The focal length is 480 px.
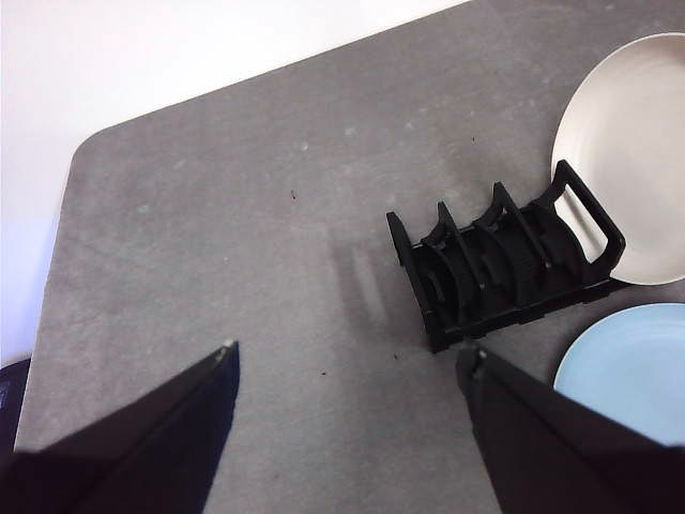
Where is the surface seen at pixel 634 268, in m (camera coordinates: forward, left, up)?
(0.427, -0.248, -0.009)

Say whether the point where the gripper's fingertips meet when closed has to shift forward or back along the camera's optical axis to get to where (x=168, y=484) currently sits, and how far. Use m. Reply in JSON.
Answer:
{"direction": "back", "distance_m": 0.043}

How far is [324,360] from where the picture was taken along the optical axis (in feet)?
1.60

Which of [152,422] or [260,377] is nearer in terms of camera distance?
[152,422]

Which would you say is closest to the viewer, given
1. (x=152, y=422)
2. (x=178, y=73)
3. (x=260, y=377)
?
(x=152, y=422)

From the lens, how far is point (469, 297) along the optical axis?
1.529ft

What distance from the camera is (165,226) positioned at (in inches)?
25.55

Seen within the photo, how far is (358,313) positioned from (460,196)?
186mm

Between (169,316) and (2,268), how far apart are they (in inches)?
19.07

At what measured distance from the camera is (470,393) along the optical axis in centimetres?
12.2

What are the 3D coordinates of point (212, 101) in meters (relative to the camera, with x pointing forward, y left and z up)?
(0.788, 0.223, 0.253)

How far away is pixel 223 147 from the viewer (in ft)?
2.34

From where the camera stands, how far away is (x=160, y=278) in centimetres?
59.8

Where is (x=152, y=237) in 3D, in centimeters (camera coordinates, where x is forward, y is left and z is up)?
(64.2, 26.1, 2.7)

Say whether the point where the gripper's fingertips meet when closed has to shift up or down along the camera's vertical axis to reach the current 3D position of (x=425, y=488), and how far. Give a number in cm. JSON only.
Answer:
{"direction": "down", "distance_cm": 16.3}

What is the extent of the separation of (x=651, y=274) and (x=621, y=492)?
406mm

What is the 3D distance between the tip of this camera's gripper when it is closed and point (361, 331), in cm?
36.7

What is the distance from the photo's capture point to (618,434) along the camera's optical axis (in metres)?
0.08

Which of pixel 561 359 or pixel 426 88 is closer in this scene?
pixel 561 359

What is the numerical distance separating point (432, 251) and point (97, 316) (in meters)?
0.40

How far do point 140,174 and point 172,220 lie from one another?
127 mm

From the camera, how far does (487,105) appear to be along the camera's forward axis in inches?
25.07

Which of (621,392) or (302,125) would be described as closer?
(621,392)

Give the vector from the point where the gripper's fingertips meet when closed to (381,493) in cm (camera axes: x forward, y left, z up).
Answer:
(27.5, -2.6, -17.0)

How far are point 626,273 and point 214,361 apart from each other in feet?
1.37

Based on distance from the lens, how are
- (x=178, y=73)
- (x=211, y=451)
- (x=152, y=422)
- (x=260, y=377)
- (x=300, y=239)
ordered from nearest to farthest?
1. (x=152, y=422)
2. (x=211, y=451)
3. (x=260, y=377)
4. (x=300, y=239)
5. (x=178, y=73)

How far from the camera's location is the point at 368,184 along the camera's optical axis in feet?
1.99
